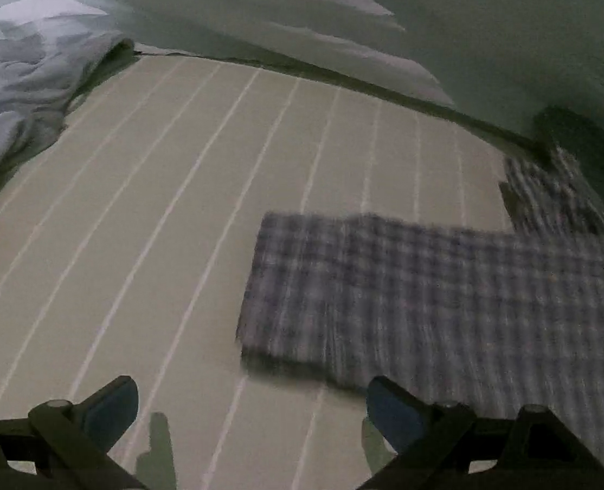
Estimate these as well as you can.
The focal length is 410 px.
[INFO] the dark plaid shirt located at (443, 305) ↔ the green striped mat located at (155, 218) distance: 6.7 inches
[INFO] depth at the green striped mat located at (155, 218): 9.0 inches
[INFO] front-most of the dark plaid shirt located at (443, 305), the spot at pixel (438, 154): The dark plaid shirt located at (443, 305)
